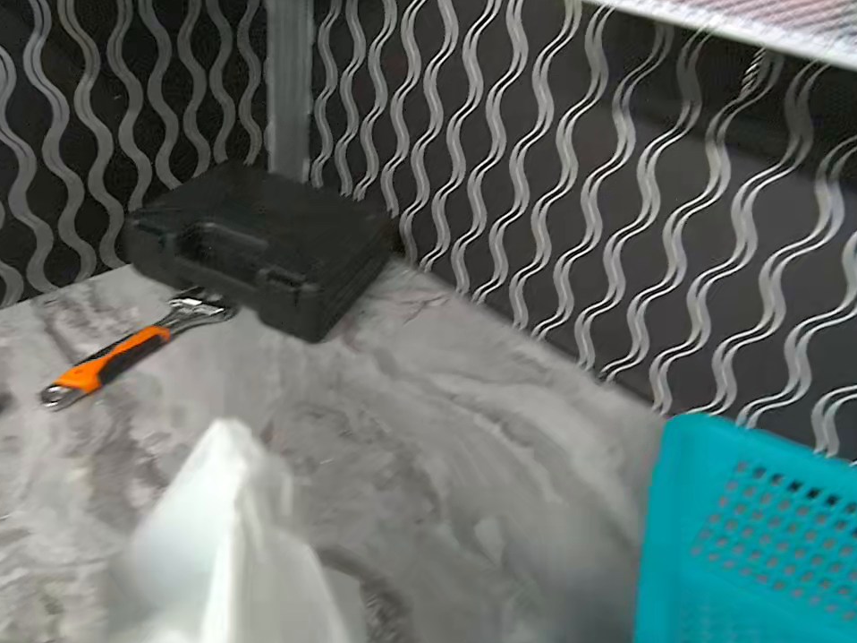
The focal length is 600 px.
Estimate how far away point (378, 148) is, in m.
0.734
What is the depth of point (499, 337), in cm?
63.0
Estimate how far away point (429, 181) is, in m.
0.693
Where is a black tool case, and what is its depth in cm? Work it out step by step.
Position in the image: (290, 246)
Edge pixels: (150, 203), (369, 282)
Size in pixels = sqrt((369 - 150)**2 + (282 - 203)**2) = 233 px
Physical size ~ 24.6 cm
Depth = focal length * physical size / size in pixels = 600 * 24.6 / 233 = 63.3 cm
